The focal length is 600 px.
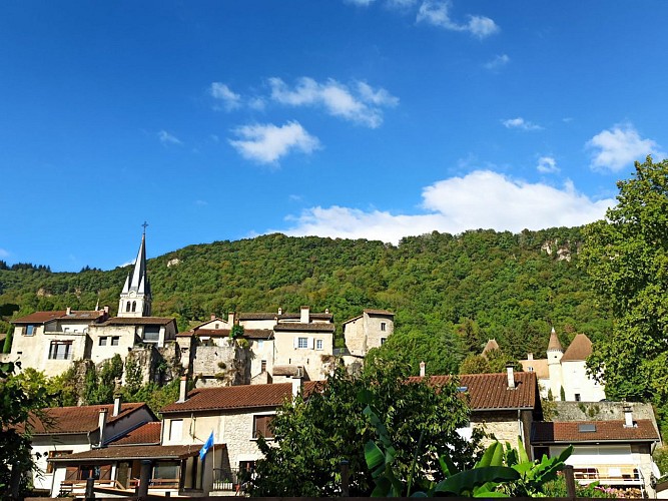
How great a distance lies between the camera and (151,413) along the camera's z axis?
136 feet

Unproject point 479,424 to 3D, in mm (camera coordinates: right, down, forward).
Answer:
(6671, 7982, 27344)

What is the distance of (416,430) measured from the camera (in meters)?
16.2

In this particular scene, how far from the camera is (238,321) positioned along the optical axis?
2921 inches

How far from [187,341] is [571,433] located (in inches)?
1684

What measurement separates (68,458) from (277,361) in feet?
113

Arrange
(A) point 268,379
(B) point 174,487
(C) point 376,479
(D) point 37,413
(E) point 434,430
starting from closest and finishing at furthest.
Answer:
(C) point 376,479 < (D) point 37,413 < (E) point 434,430 < (B) point 174,487 < (A) point 268,379

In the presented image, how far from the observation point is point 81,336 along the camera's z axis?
61.8 m

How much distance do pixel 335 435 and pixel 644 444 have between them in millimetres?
21384

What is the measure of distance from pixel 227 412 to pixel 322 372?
30470mm

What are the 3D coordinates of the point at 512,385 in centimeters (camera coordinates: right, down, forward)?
(909, 687, 3034)

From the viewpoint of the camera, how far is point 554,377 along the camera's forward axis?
2926 inches

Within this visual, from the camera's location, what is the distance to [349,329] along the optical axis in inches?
3054

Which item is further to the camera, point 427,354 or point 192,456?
point 427,354

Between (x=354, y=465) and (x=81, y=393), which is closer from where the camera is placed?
(x=354, y=465)

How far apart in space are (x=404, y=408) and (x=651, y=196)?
15739 mm

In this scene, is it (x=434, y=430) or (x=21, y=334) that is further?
(x=21, y=334)

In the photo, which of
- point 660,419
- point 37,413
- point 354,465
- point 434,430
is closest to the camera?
point 37,413

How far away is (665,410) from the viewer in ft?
143

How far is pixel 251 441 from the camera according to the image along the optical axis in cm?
3266

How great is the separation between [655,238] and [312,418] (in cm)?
1762

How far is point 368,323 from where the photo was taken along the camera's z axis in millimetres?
74500

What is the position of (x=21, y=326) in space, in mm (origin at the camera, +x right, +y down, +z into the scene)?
(-33302, 8059, 63438)
